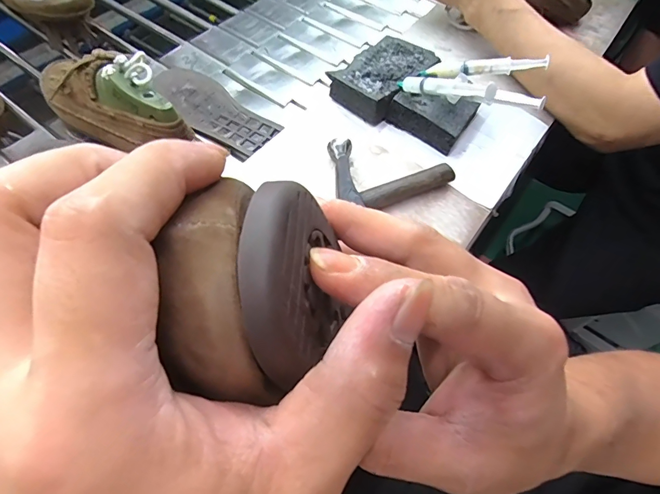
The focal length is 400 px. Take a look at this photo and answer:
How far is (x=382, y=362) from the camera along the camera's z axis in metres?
0.09

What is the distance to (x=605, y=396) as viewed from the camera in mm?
220

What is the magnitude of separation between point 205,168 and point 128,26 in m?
0.76

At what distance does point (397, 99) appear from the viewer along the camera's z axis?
1.518 ft

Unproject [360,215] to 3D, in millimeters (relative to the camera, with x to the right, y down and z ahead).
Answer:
(12, -13, 158)

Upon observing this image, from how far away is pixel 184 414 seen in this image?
3.53 inches

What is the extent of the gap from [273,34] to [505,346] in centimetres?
68.8

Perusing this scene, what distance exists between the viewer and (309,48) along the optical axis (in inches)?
26.04

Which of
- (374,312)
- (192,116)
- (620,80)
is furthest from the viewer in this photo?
(192,116)

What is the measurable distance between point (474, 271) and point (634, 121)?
0.42 metres

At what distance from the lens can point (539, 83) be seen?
1.582 ft

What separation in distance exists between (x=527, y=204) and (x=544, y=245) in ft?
2.13

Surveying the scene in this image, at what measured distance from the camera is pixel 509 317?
13.3 centimetres

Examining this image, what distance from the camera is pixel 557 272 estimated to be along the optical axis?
0.73 m

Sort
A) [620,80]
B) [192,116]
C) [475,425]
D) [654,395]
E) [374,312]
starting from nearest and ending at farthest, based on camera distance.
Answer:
[374,312]
[475,425]
[654,395]
[620,80]
[192,116]

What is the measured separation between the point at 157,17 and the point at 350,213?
29.80 inches

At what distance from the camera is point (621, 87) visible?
44.0 cm

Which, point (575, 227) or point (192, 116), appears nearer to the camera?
point (192, 116)

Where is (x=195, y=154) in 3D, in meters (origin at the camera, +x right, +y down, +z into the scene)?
(-0.034, -0.024, 0.102)

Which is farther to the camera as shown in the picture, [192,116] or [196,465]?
[192,116]

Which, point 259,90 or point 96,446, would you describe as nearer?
point 96,446

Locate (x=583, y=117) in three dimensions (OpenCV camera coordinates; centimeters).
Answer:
(29.7, -15.3, 47.0)

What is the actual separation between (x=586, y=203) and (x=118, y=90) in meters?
0.71
